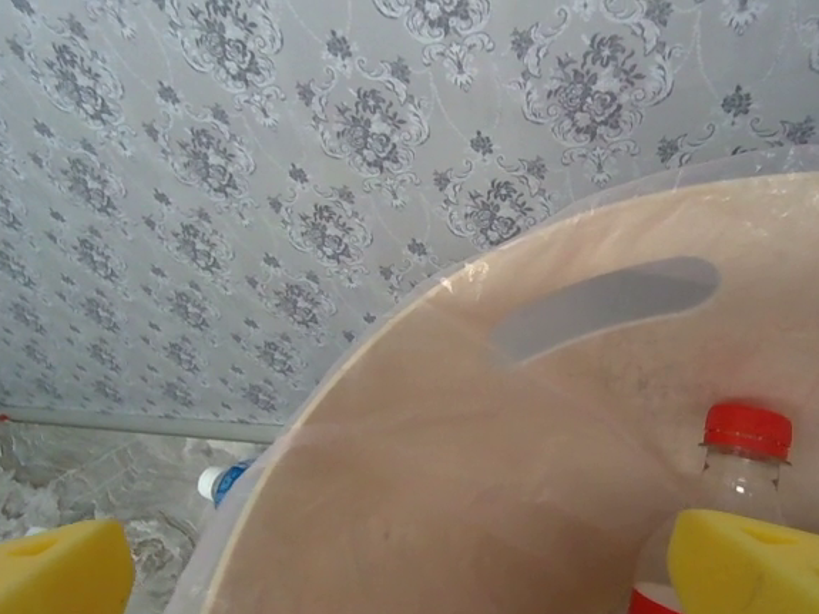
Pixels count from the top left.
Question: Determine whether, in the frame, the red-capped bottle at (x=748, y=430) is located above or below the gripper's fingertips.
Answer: Above.

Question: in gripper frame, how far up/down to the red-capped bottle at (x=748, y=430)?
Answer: Down by 2.4 in.

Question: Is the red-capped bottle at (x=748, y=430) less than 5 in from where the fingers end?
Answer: No.

